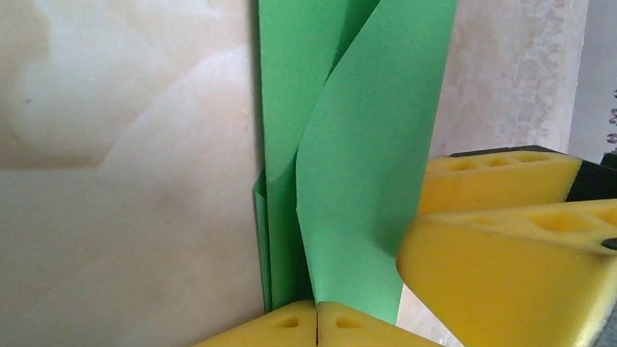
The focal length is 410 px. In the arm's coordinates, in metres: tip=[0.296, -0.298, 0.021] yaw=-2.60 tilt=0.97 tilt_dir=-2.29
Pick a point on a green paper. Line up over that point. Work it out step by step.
Green paper: at (366, 140)
Where the gripper would land: (293, 312)
Gap right in the image ≈ 0.013 m
Gap up in the image ≈ 0.041 m
Image right, in the arm's axes = (cos(yaw), sin(yaw)) = (cos(-2.60), sin(-2.60)) = (-0.857, -0.516)
Image up, in the arm's axes = (-sin(yaw), cos(yaw)) = (0.516, -0.857)
Move = gap right · image right + gap up · image up = 0.013 · (-0.857, -0.516) + 0.041 · (0.516, -0.857) = (0.010, -0.042) m
New position = tip + move = (0.296, -0.298) + (0.010, -0.042) = (0.306, -0.340) m
Distance to move = √(0.010² + (-0.042)²) = 0.043 m
Lined up to begin with (within 0.02 m)? 0.043 ≥ 0.02, so no
